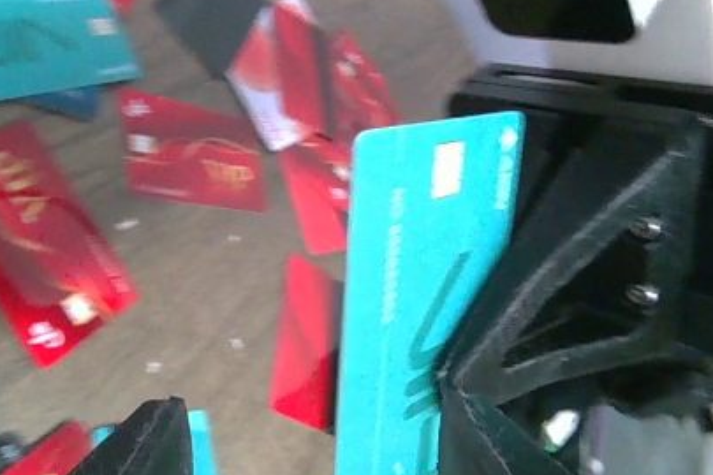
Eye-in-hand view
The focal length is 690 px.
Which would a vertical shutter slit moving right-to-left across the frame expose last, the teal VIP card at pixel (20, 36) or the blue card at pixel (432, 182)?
The teal VIP card
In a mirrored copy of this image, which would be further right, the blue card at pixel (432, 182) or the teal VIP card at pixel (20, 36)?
The teal VIP card
